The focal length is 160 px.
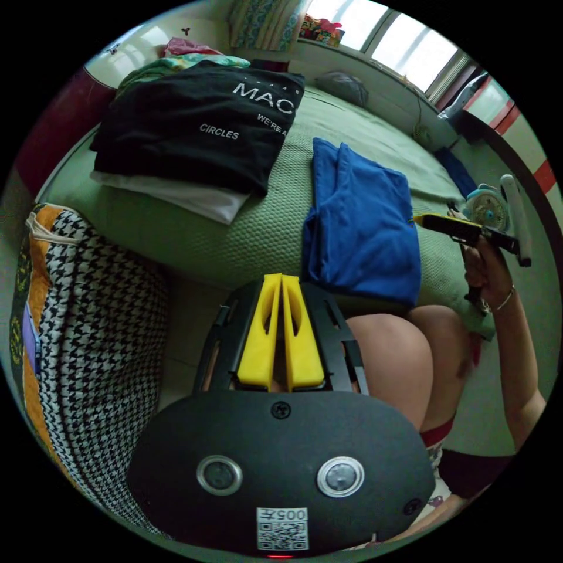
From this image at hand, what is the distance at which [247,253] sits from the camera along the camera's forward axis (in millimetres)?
232

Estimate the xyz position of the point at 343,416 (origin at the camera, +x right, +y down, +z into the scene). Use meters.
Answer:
(0.021, 0.045, 0.044)

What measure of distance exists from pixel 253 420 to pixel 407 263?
0.34 meters

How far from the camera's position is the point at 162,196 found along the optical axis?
0.18 meters

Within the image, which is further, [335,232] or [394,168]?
[394,168]

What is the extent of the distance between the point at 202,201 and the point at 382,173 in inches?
15.14

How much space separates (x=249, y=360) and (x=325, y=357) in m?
0.03

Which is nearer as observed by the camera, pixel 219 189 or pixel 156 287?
pixel 219 189

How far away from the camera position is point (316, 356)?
0.234ft

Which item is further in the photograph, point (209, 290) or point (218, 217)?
point (209, 290)

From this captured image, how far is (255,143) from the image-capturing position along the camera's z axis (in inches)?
7.31

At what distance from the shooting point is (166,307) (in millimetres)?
531

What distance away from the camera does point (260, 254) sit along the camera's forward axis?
23.4cm

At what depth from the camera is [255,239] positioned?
0.746 feet

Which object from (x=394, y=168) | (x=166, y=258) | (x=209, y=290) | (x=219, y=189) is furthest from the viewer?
(x=209, y=290)

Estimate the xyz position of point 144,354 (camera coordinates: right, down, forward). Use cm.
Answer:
(-44.5, 22.2, 38.8)

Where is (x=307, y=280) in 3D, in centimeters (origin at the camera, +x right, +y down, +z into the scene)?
(3.7, -0.9, 24.5)

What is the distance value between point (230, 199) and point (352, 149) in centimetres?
38.7

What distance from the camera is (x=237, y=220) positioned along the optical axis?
0.22m

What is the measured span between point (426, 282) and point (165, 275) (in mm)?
784

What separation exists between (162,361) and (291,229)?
0.71 metres

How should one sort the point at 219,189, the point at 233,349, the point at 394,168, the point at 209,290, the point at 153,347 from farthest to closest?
the point at 209,290, the point at 153,347, the point at 394,168, the point at 219,189, the point at 233,349

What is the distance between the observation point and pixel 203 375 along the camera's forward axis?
6.2cm
